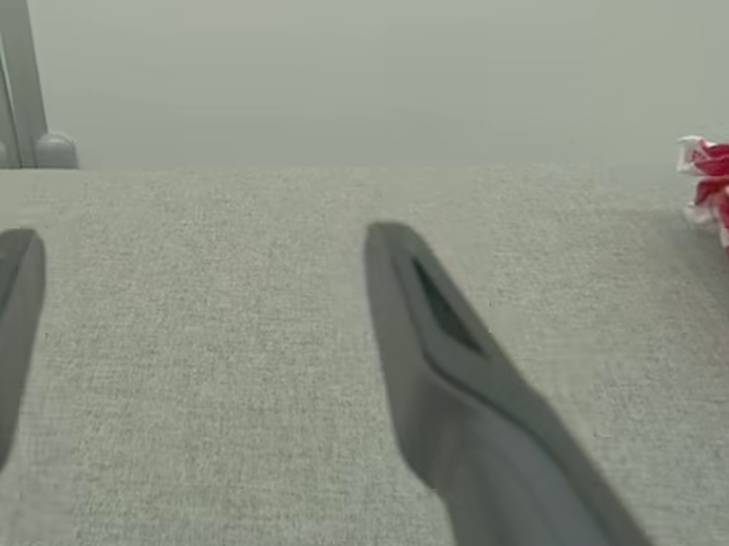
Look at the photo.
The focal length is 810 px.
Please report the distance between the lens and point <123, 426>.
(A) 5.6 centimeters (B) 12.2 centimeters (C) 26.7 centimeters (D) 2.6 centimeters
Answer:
(C)
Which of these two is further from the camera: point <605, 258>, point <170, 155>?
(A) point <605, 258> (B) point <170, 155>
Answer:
(B)
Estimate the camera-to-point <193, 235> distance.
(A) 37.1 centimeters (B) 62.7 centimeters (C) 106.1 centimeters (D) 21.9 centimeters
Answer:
(A)
